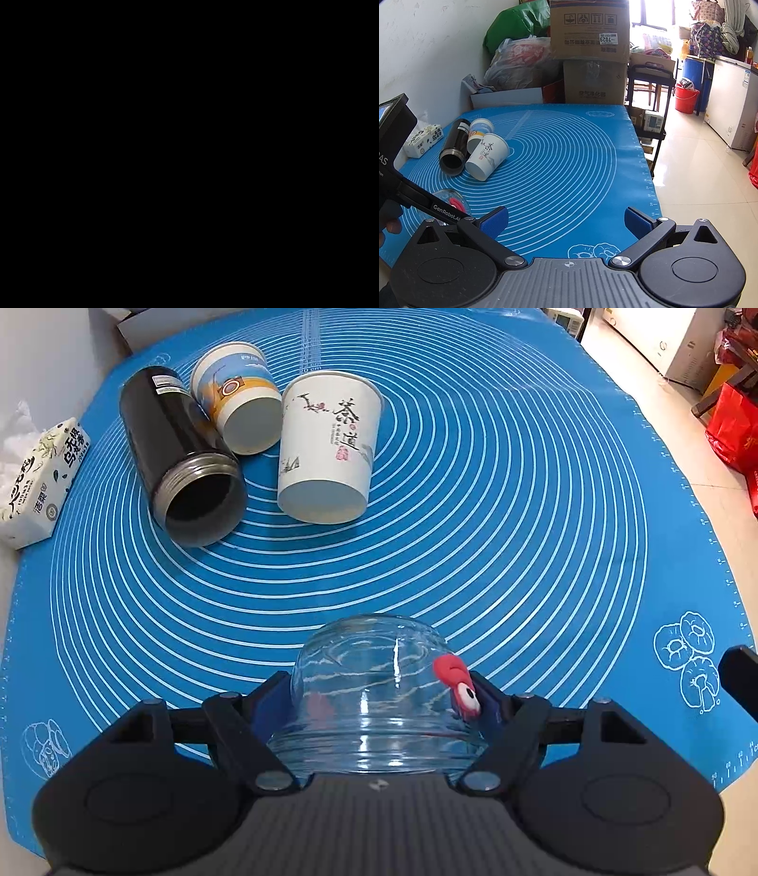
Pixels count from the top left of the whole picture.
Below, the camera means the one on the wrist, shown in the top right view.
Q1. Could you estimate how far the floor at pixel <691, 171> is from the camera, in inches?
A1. roughly 40 in

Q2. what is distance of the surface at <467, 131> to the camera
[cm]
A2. roughly 42 cm

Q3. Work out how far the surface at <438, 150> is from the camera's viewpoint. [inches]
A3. roughly 18 in

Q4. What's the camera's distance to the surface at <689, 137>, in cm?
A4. roughly 138 cm

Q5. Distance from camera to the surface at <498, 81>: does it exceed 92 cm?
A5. no

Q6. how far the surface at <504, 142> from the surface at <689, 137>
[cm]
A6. roughly 160 cm

